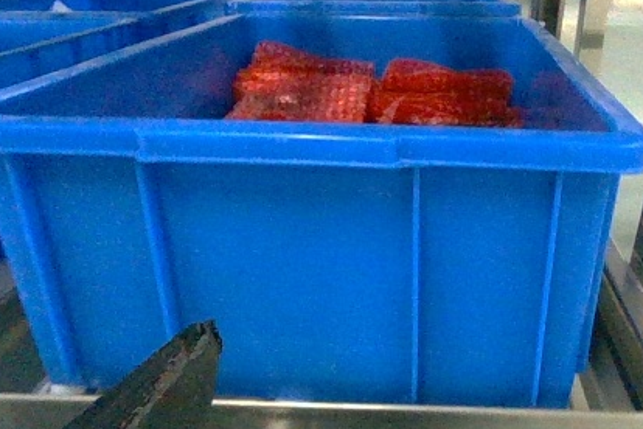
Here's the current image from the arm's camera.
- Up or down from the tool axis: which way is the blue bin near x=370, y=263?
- down
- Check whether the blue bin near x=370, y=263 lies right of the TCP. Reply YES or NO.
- NO
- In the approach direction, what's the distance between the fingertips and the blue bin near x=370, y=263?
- 18 cm
